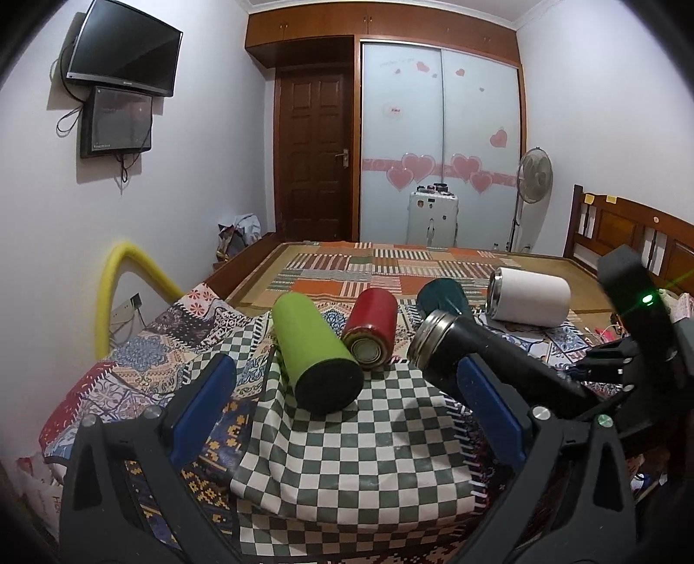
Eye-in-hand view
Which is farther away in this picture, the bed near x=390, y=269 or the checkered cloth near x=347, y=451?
bed
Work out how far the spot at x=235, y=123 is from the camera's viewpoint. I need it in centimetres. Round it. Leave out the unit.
186
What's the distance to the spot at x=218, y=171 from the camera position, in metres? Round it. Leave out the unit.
1.73
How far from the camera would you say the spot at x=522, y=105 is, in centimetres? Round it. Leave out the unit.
164
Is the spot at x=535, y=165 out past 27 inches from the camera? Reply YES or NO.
YES.
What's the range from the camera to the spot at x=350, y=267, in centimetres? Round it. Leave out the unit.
113
